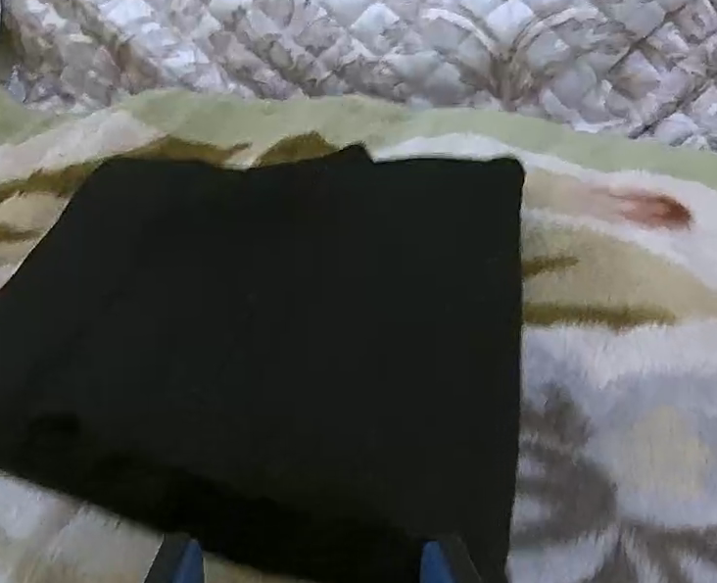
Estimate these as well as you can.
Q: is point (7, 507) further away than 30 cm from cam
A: no
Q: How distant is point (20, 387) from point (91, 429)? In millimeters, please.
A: 34
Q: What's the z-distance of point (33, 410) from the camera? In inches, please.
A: 6.2
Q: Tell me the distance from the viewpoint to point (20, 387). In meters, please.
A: 0.164
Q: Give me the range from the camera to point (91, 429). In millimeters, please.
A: 152
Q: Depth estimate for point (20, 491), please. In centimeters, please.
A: 17.3
